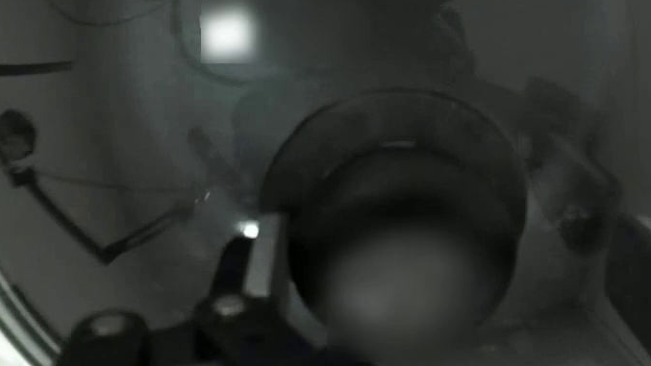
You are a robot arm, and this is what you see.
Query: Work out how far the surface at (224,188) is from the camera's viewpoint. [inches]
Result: Approximately 11.4in.
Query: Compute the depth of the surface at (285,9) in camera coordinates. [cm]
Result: Approximately 27.9cm.
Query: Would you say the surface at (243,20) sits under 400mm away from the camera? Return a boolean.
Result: True
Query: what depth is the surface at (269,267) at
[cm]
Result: Approximately 13.4cm.
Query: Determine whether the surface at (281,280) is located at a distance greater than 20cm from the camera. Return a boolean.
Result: False
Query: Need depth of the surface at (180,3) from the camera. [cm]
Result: Approximately 27.1cm.
